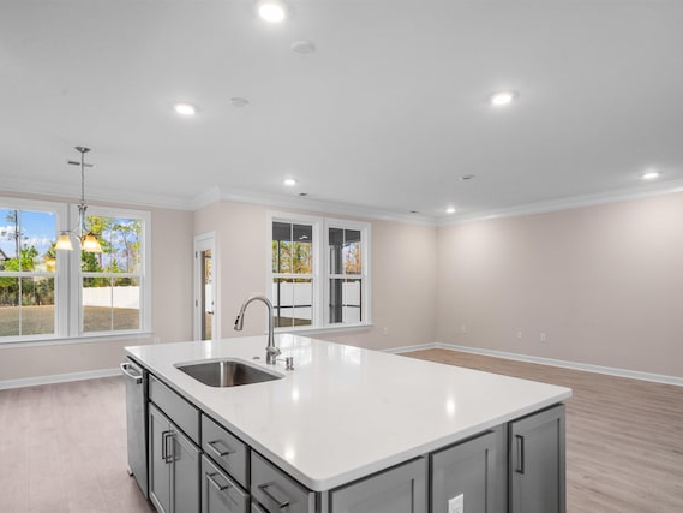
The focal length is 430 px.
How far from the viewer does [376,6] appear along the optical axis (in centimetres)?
192

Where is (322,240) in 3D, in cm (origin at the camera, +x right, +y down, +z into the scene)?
(-30, -25, 676)

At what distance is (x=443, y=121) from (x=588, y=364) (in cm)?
456

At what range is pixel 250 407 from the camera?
5.07 ft

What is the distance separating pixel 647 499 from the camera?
8.12 feet

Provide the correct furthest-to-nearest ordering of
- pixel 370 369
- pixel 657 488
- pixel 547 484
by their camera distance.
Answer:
pixel 657 488, pixel 370 369, pixel 547 484

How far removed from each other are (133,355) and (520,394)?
222 centimetres

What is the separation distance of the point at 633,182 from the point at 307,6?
4977mm

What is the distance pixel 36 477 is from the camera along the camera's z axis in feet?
9.43

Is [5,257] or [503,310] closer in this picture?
[5,257]

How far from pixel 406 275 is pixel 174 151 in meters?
4.81

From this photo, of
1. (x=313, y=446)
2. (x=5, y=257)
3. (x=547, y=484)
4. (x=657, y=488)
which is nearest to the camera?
(x=313, y=446)

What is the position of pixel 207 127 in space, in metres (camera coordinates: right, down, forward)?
(-1.08, -1.04, 3.47)

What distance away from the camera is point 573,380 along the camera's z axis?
541 centimetres

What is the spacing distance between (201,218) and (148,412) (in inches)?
169

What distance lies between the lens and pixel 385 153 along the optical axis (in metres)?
4.15

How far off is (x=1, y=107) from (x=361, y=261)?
5213 millimetres

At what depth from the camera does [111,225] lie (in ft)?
19.4

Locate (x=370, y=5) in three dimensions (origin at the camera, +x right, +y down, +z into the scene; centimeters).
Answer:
(13, -112, 191)

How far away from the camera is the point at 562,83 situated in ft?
8.71

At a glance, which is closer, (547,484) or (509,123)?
(547,484)

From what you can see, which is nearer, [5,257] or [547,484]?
[547,484]

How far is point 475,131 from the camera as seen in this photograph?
3.51m
